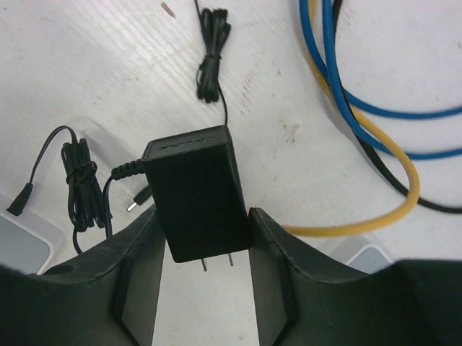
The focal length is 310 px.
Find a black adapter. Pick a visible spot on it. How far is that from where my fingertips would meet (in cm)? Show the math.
Where the fingertips would meet: at (206, 210), depth ≈ 14.9 cm
Black adapter: at (188, 161), depth ≈ 12.8 cm
Ahead = object depth − fingertip depth = 12.8 − 14.9 = -2.1 cm
Right of the fingertips ≈ -0.7 cm
Down from the fingertips ≈ -2.3 cm
Total distance = √(ahead² + right² + down²) = √((-2.1)² + (-0.7)² + (-2.3)²) = 3.2 cm
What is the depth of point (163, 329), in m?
0.269
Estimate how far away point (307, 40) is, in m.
0.219
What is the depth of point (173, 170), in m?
0.130
